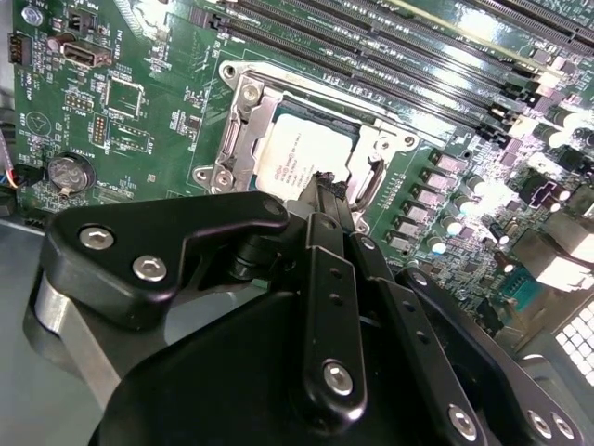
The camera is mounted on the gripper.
A string stretched from the spot at (478, 315) to the spot at (110, 356) would measure 9 inches.
The nearer to the camera, of the spot at (110, 356) and the spot at (128, 158), is the spot at (110, 356).
By my estimate, the spot at (187, 187) is 8 inches from the camera.
The camera sees the spot at (475, 226) at a depth of 8 inches.
From the camera's viewpoint, the farther of the spot at (502, 190) and the spot at (478, 315) is the spot at (478, 315).
